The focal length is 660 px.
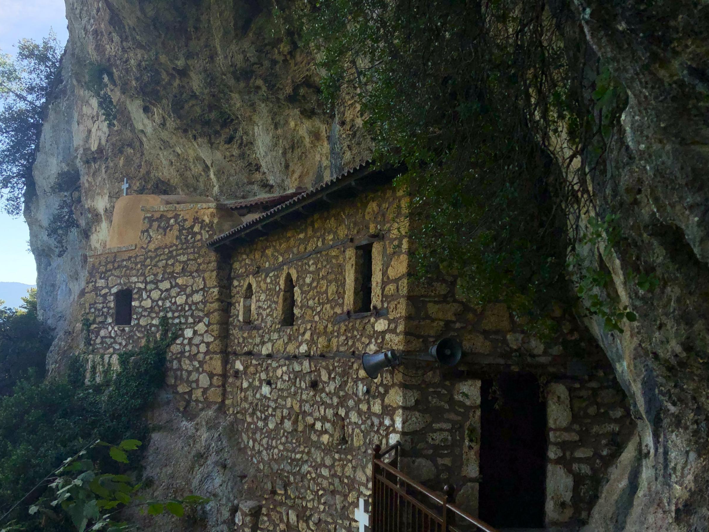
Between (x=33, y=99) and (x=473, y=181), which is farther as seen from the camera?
(x=33, y=99)

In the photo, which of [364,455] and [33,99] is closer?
[364,455]

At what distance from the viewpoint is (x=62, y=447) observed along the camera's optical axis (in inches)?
499

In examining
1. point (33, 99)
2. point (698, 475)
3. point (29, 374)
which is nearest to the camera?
point (698, 475)

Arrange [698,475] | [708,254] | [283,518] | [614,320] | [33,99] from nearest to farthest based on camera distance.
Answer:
[708,254] → [698,475] → [614,320] → [283,518] → [33,99]

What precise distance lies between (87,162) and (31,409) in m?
7.89

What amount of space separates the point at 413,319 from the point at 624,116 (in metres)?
3.64

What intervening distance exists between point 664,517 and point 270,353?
7.03 metres

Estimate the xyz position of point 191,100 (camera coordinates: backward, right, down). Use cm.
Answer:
(-1523, -376, -381)

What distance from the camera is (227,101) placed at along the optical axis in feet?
47.5

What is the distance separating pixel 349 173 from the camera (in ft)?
25.4

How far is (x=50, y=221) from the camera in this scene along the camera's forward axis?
21.7 metres

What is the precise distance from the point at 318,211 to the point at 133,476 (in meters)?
6.75

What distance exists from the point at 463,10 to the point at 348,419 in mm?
4823

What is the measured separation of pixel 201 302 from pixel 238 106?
14.4ft

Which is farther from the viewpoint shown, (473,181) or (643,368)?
(473,181)

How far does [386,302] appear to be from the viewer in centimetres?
747

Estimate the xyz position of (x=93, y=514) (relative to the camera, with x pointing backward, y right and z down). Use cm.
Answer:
(-311, -123, 117)

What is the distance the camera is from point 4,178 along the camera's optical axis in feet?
77.5

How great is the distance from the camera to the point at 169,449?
1265 centimetres

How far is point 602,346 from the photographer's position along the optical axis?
649cm

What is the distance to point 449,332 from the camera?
23.3 feet

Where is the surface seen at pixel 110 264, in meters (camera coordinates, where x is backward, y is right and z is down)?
(-15.07, -5.59, -0.04)
